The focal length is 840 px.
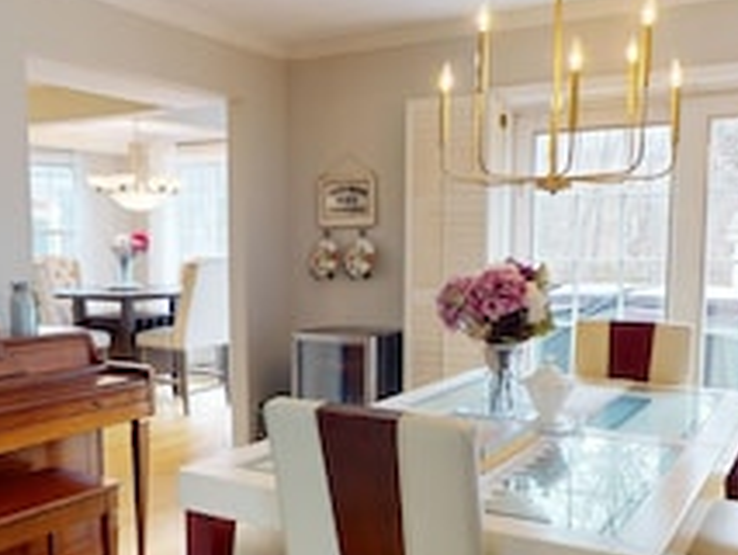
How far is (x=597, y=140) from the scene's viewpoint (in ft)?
13.4

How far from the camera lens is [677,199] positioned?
12.5 feet

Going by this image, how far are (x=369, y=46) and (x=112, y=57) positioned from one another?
1.43 m

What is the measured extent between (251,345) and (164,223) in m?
4.52

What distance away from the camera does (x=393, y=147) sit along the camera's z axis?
449cm

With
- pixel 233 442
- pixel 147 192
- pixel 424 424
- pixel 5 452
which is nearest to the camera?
pixel 424 424

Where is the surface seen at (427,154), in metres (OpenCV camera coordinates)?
(0.28, -0.60, 4.22)

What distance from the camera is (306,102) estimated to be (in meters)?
4.74

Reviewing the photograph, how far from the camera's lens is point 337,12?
13.4ft

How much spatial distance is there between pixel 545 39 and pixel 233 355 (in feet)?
7.60

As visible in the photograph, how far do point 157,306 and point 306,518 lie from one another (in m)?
5.37

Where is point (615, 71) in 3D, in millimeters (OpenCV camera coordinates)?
(1100, -918, 3869)

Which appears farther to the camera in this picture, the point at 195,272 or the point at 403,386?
the point at 195,272

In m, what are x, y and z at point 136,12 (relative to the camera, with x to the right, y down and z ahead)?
(-1.05, -1.17, 3.78)

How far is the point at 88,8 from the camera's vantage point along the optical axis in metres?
3.55

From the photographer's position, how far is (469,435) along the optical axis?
55.8 inches

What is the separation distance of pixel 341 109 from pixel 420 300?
116cm

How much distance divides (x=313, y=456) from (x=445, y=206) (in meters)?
2.76

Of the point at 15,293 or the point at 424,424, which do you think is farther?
the point at 15,293

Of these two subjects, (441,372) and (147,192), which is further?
(147,192)

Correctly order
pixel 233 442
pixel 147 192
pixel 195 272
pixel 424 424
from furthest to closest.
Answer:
pixel 147 192 > pixel 195 272 > pixel 233 442 > pixel 424 424

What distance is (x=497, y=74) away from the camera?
4108 millimetres

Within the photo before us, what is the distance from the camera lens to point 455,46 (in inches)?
168
